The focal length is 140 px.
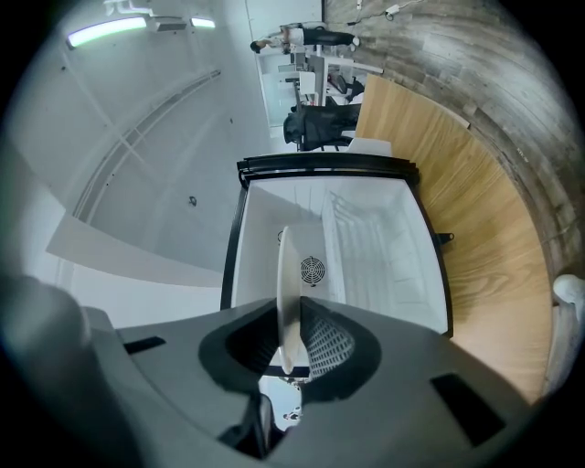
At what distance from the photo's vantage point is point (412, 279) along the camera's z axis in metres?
0.27

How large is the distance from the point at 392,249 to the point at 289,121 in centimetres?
108.4

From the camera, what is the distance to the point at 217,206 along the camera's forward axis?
3.25 m

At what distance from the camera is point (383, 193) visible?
33.6 cm

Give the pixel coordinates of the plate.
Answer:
(284, 292)

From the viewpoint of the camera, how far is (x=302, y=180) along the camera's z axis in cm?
31.4

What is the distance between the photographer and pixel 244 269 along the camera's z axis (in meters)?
0.25

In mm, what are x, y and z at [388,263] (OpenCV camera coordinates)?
(302, 101, 380)

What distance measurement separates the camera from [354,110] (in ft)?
2.55

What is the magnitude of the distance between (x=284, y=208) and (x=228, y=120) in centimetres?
492.9

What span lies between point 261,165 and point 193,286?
1389mm

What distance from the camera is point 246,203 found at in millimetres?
294

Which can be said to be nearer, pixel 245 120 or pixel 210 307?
pixel 210 307

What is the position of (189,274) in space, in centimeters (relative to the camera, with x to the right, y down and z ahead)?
(-96.2, 40.1, 108.3)

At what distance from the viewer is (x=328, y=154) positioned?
0.28 metres

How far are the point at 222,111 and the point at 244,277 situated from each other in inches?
196.41

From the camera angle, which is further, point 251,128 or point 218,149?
point 251,128

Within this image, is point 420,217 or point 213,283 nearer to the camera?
point 420,217
